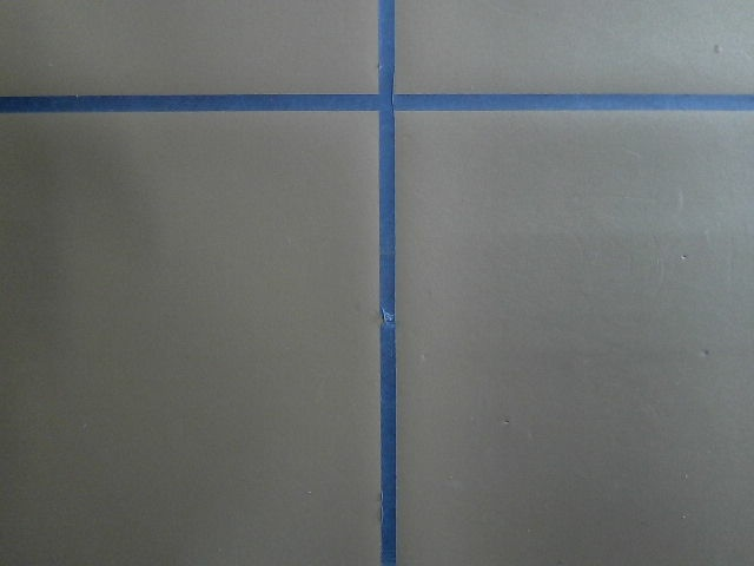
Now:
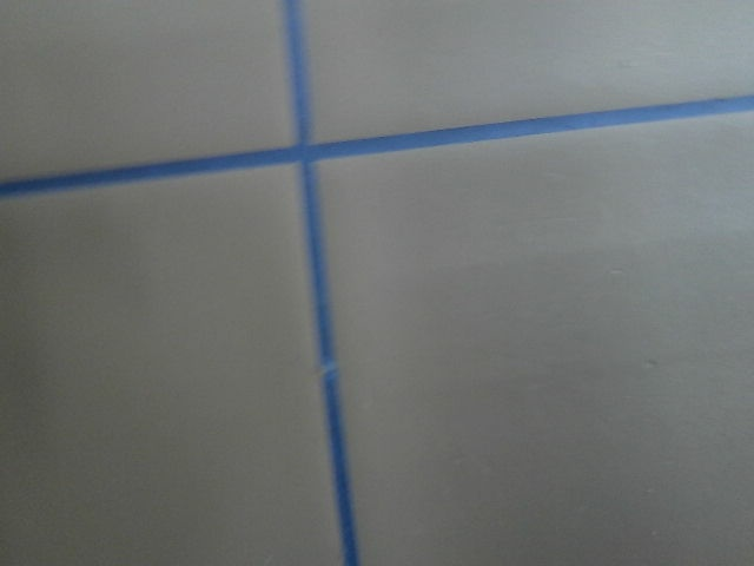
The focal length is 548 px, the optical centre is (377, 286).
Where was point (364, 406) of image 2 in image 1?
[417, 359]
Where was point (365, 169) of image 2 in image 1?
[446, 125]
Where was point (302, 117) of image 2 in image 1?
[390, 66]
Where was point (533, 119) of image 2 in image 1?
[618, 94]
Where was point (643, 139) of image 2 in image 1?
[726, 127]
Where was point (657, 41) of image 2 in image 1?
[753, 29]
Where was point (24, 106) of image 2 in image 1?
[117, 24]
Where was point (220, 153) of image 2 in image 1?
[305, 93]
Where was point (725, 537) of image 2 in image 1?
[752, 527]
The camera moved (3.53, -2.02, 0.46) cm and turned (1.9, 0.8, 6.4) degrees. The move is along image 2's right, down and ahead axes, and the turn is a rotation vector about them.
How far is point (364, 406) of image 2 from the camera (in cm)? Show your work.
In image 1: (417, 359)
Lens distortion: small
Without the rotation = (417, 359) rotated by (-1.9, -0.8, -6.4) degrees = (418, 373)
Shift in x = 418 - 364 = 54 px
Pixels from centre = 418 - 377 = 41 px
Depth = (focal length × move right - pixels from centre × move ahead) / shift = (548 × 3.53 - 41 × 0.46) / 54 = (1934.44 - 18.86) / 54 = 1915.58 / 54 = 35.5 cm
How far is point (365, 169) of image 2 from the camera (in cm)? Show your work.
In image 1: (446, 125)
Lens distortion: small
Without the rotation = (446, 125) rotated by (-1.9, -0.8, -6.4) degrees = (420, 139)
Shift in x = 420 - 365 = 55 px
Pixels from centre = 420 - 377 = 43 px
Depth = (focal length × move right - pixels from centre × move ahead) / shift = (548 × 3.53 - 43 × 0.46) / 55 = (1934.44 - 19.78) / 55 = 1914.66 / 55 = 34.8 cm
